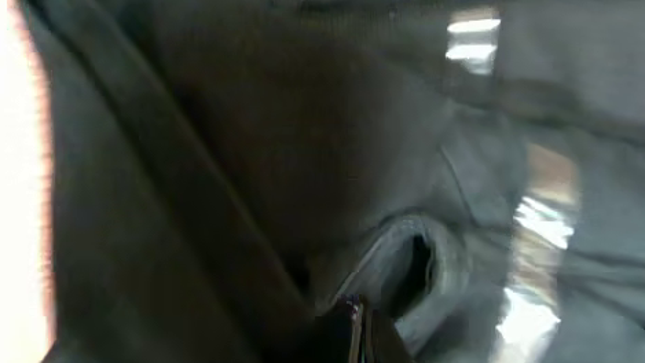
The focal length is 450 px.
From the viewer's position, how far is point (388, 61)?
144 mm

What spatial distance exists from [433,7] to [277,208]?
0.273 ft

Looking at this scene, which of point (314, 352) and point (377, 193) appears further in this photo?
point (377, 193)

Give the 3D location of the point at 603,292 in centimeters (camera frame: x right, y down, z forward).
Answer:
(9.9, 3.9, 15.0)

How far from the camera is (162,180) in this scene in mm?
154

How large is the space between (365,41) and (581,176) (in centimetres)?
8.6

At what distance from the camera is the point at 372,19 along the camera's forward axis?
0.465ft

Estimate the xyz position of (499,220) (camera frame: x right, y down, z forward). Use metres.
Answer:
(0.061, 0.014, 0.150)

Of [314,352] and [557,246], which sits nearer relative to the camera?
[314,352]

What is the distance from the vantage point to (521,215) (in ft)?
0.49

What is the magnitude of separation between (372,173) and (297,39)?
0.163 ft

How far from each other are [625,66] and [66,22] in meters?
0.18

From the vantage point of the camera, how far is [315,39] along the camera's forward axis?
14.2 centimetres

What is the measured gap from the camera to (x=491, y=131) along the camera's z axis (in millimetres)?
148

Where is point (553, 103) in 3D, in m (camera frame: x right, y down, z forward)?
(0.079, -0.026, 0.145)

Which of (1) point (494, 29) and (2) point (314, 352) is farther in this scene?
(1) point (494, 29)

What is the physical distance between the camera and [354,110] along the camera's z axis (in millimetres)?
144

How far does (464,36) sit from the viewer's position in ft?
0.46

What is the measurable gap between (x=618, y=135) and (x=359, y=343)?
0.415ft

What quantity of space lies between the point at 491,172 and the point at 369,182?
43 millimetres

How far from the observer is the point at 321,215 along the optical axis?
14.8 cm
